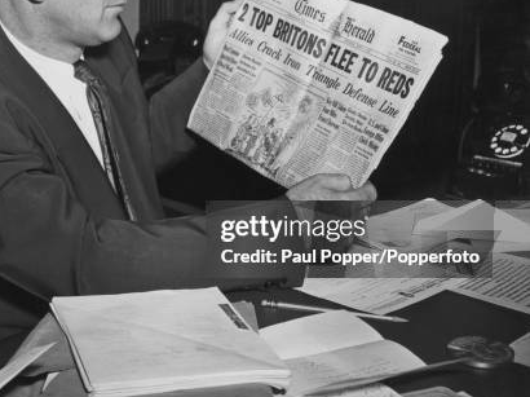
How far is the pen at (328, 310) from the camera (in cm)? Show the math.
Opposite edges: (259, 302), (407, 321)
Actual size across the view ~ 21.0 cm
Apparent size = sqrt((407 - 259)**2 + (321 - 302)**2) = 149 px
Focal length ~ 920 px
Distance = focal length * actual size / apparent size = 920 * 21.0 / 149 = 129.7 cm
